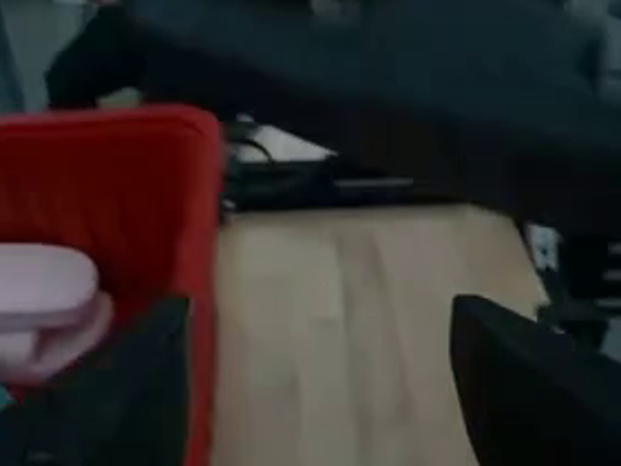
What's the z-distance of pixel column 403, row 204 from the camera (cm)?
Roughly 83.1 centimeters from the viewpoint.
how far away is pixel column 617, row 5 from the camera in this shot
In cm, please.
I'd say 231.2 centimeters.
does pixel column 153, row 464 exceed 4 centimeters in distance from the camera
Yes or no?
Yes
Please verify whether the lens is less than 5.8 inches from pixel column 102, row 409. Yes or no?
Yes
